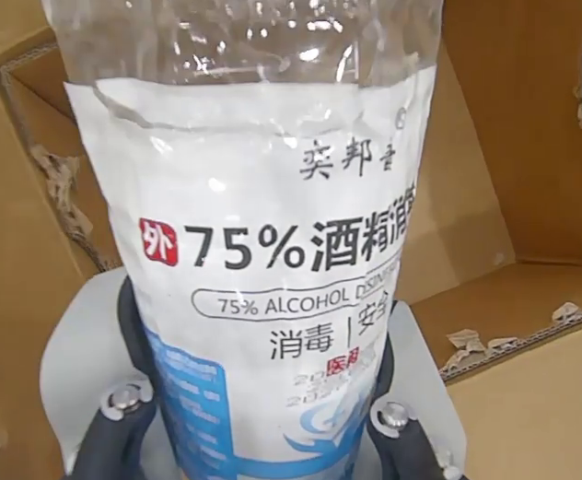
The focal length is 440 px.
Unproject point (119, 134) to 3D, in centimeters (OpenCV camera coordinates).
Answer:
(-2.6, -1.6, 6.7)

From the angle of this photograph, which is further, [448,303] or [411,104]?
[448,303]

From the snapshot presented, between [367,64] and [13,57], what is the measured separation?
226 millimetres

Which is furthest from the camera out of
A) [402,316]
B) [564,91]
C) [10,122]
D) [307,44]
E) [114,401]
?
[564,91]

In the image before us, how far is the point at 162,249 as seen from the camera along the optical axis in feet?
0.237

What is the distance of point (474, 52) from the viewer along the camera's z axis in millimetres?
356

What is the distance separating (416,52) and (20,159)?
0.209 metres

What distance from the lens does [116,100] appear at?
0.215ft

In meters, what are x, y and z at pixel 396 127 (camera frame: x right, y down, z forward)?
(0.016, -0.017, 0.070)

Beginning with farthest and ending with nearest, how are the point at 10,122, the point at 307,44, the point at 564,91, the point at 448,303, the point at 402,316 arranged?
the point at 448,303 > the point at 564,91 > the point at 10,122 > the point at 402,316 > the point at 307,44

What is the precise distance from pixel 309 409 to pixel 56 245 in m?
0.177

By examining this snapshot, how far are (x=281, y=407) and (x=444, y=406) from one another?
0.126 ft

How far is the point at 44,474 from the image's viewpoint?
148 mm

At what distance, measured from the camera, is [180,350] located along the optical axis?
8.2 centimetres

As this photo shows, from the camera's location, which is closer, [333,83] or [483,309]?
[333,83]

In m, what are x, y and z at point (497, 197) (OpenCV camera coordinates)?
(0.176, -0.035, 0.391)

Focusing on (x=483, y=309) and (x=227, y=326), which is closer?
(x=227, y=326)

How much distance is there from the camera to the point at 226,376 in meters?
0.081

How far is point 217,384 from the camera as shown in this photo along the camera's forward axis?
3.23 inches

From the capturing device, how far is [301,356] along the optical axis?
78mm

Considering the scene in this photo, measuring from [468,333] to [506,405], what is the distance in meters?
0.045

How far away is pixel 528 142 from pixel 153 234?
32.5 cm

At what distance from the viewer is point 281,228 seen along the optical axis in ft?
0.224
